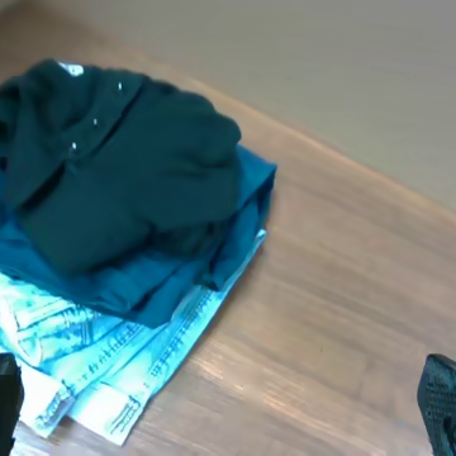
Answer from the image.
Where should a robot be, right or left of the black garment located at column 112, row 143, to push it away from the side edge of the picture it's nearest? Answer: left
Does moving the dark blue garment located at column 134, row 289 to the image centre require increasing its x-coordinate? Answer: yes
